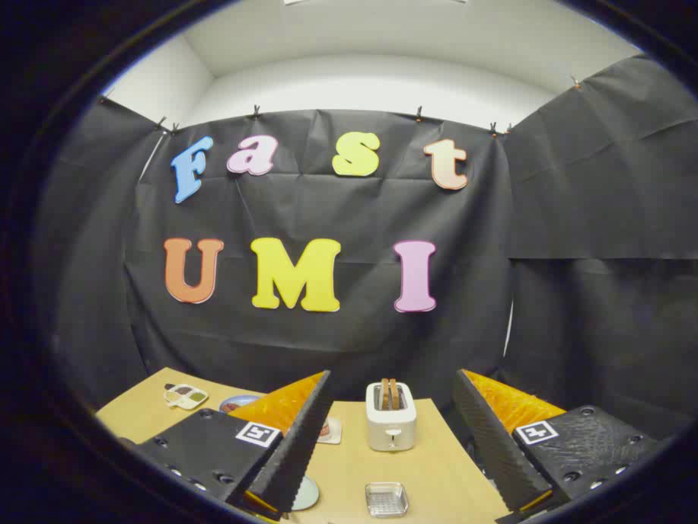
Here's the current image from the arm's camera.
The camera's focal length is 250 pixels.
Query: does point (341,321) sit closer to the lens than point (599,279) does
(Y/N)
Result: N
Query: What's the camera's distance to point (444,205)?
Result: 917 millimeters
Query: Please tell me the depth of point (313,177) as seen from the camera.
Result: 949 millimeters
Query: How far is it from point (599,279) over to point (341,321)?
Result: 903 millimeters
Query: Report the depth value at point (547,154).
Result: 588 millimeters
